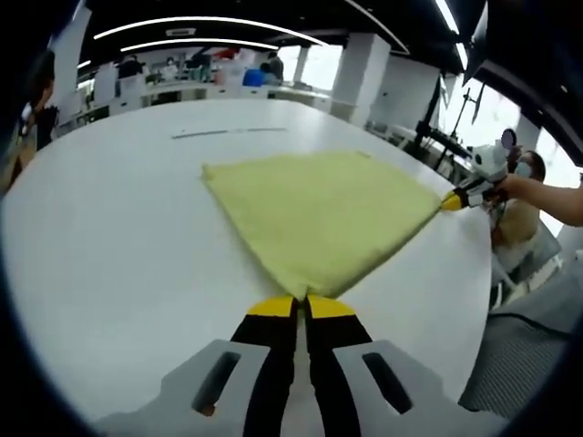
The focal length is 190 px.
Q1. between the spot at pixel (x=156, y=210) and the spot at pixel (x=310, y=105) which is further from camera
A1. The spot at pixel (x=310, y=105)

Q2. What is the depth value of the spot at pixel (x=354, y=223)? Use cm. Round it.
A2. 21cm

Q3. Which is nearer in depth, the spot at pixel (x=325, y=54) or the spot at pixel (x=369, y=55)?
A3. The spot at pixel (x=369, y=55)

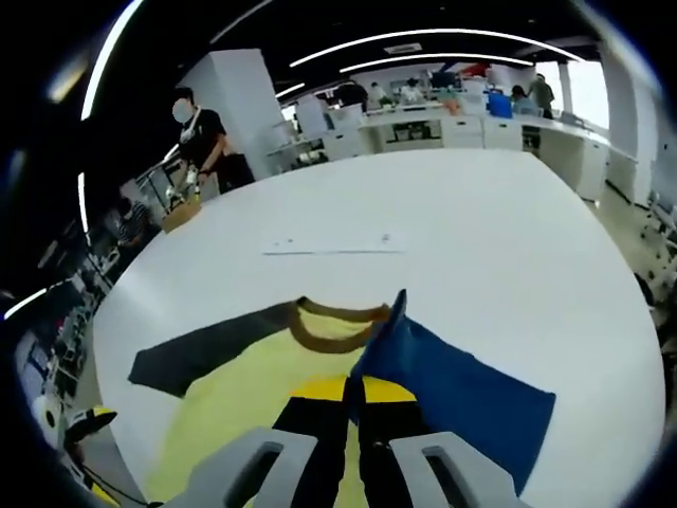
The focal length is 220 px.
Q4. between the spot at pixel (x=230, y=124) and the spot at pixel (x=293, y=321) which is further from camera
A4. The spot at pixel (x=230, y=124)

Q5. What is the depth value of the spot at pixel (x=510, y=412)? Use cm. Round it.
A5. 13cm

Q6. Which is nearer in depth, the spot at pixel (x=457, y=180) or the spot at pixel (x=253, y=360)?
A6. The spot at pixel (x=253, y=360)

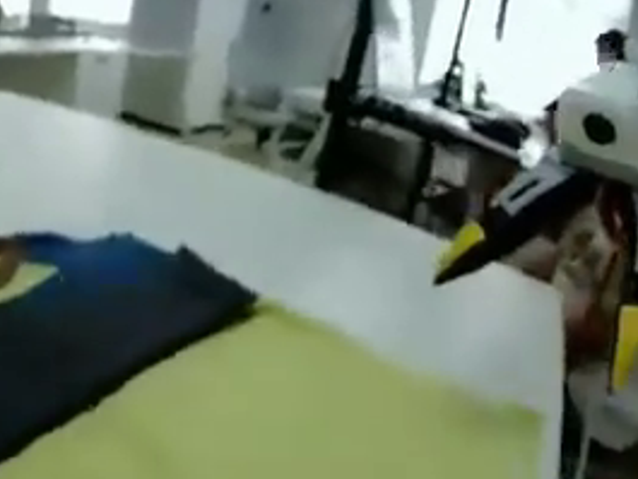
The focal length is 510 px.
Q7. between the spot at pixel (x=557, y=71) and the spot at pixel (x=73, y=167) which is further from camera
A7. The spot at pixel (x=557, y=71)

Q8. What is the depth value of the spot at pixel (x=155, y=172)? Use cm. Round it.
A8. 65cm

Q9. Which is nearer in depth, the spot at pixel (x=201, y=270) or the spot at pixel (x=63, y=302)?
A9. The spot at pixel (x=63, y=302)

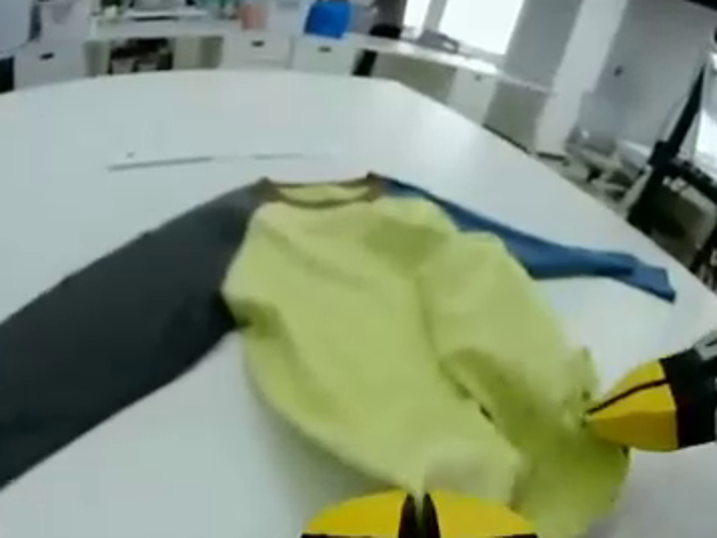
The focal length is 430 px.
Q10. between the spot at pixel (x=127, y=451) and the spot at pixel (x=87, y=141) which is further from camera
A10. The spot at pixel (x=87, y=141)

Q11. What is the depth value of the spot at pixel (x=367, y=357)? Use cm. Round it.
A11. 21cm

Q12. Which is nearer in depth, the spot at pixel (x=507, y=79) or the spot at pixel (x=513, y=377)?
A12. The spot at pixel (x=513, y=377)

